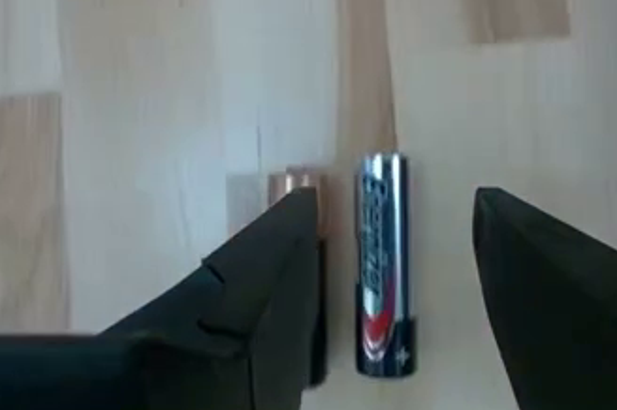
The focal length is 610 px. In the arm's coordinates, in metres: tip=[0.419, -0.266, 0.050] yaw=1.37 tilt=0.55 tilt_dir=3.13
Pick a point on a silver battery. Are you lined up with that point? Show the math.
Silver battery: pixel (377, 266)
Going straight down, the gripper lands at: (396, 225)
Error right in the picture ≈ -0.004 m
Error up in the picture ≈ -0.008 m
Picture right, in the arm's axes = (cos(yaw), sin(yaw)) = (cos(1.37), sin(1.37)) = (0.199, 0.980)
Picture up, in the arm's axes = (-sin(yaw), cos(yaw)) = (-0.980, 0.199)
Move = error right * picture right + error up * picture up = -0.004 * (0.199, 0.980) + (-0.008) * (-0.980, 0.199) = (0.007, -0.006) m
New position = tip + move = (0.419, -0.266) + (0.007, -0.006) = (0.426, -0.272) m
Distance to move = sqrt(0.007^2 + (-0.006)^2) = 0.009 m
Lined up (within 0.02 m)? 0.009 < 0.02, so yes
